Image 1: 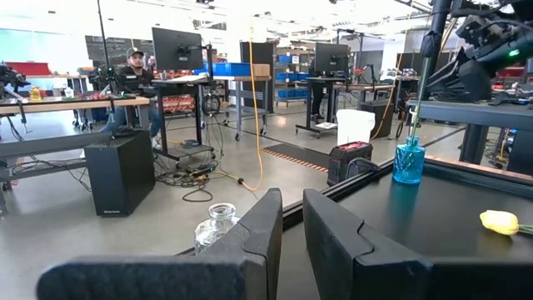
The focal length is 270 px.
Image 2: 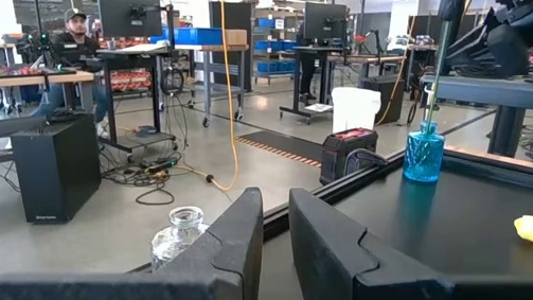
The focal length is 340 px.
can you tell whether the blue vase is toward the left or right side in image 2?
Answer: right
